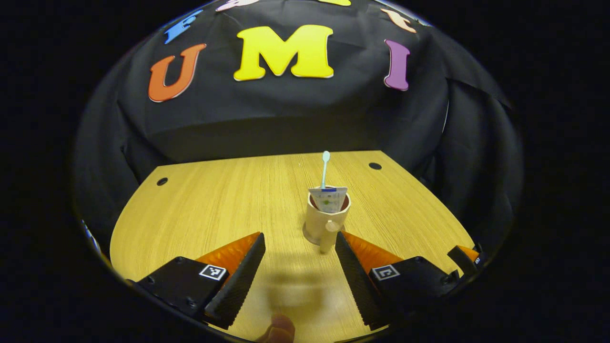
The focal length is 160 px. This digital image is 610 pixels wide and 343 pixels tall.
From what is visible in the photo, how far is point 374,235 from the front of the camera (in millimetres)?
332

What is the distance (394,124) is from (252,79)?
60.6 cm

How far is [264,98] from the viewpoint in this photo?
0.424 metres

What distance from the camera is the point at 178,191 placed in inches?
16.80

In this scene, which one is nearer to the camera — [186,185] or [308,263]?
[308,263]

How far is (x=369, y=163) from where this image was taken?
618mm

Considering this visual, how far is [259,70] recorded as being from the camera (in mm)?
356

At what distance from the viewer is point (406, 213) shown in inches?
15.26

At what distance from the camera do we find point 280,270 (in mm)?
263

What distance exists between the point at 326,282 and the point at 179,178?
2.170 ft

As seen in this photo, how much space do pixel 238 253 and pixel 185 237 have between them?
0.361 metres

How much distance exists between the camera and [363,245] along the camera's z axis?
0.362 feet

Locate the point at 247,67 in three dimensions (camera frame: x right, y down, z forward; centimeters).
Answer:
(-17.6, -38.3, 34.1)

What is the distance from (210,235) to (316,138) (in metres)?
0.511

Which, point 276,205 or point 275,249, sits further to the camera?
point 276,205

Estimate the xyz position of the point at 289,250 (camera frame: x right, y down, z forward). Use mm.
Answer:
(-32, 197, 309)

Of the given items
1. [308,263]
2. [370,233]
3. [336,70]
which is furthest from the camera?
[336,70]

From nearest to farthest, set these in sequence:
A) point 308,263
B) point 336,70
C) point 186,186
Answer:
point 308,263
point 336,70
point 186,186

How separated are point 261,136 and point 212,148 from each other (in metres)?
0.209

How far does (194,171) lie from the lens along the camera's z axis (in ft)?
1.737

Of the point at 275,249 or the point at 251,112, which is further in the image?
the point at 251,112

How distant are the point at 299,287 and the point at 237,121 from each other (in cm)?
56.3

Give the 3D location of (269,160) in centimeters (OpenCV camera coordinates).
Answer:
(-13.8, -6.9, 61.4)
